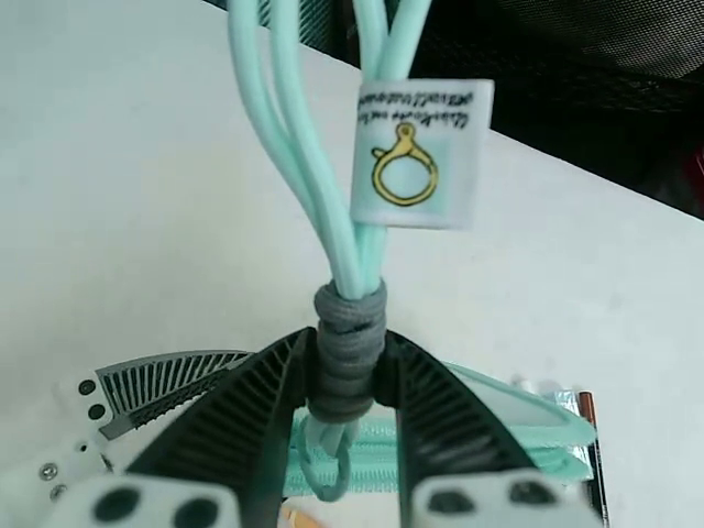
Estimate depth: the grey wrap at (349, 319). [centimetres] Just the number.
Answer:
12.0
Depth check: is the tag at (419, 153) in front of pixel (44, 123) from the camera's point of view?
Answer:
yep
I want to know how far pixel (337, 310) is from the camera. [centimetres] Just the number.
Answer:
12.0
